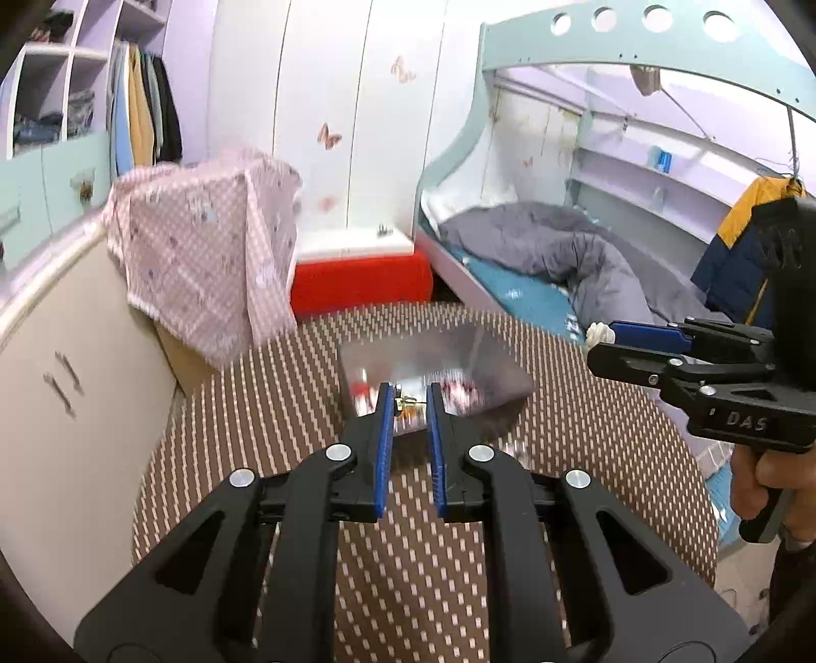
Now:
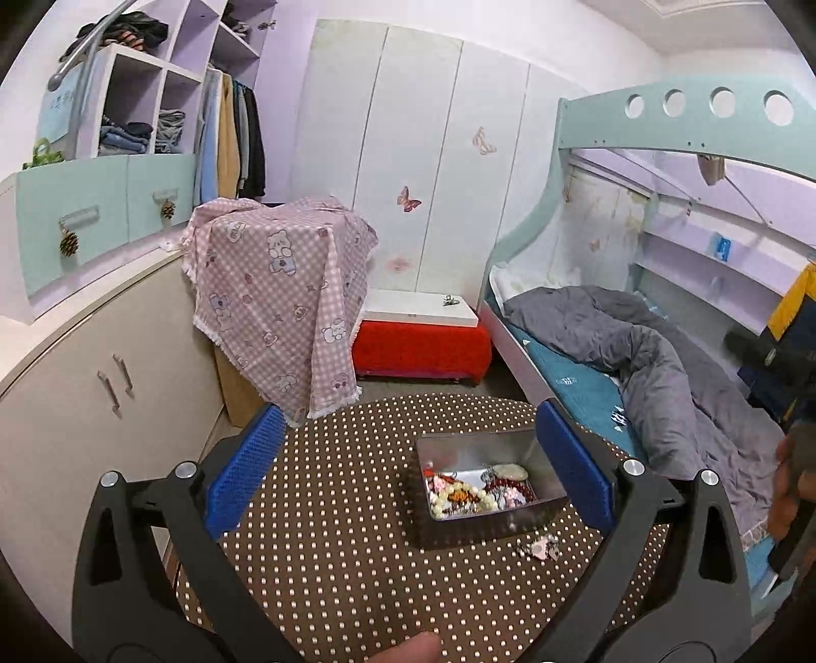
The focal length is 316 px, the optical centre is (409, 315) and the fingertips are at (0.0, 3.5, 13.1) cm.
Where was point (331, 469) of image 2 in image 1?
[260, 403]
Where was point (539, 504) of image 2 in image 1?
[497, 408]
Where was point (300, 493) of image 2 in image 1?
[229, 432]
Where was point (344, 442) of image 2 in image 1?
[272, 376]
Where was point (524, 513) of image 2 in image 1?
[481, 421]
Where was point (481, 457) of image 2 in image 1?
[420, 365]
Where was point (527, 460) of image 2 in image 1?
[472, 361]
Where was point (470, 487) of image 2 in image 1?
[416, 402]
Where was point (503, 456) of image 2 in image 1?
[446, 361]
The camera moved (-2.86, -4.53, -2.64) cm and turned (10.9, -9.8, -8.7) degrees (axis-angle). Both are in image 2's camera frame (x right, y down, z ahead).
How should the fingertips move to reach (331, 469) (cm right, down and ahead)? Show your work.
Match in image 1: (260, 403)
Lens distortion: too large to triangulate
Estimated depth ≈ 29.8 cm
Right of the camera ≈ -8.3 cm
Down from the camera ≈ 16.3 cm
Offset = (right, down, depth) − fingertips = (-8.3, 16.3, 29.8) − (0.0, 3.5, 13.1) = (-8.3, 12.8, 16.7) cm
Is that point where the fingertips would close? no
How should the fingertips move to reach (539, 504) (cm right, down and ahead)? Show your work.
Match in image 1: (497, 408)
Lens distortion: too large to triangulate
Estimated depth ≈ 21.7 cm
Right of the camera ≈ 11.1 cm
Down from the camera ≈ 16.1 cm
Offset = (right, down, depth) − fingertips = (11.1, 16.1, 21.7) − (0.0, 3.5, 13.1) = (11.1, 12.6, 8.6) cm
Is that point where the fingertips would close? no
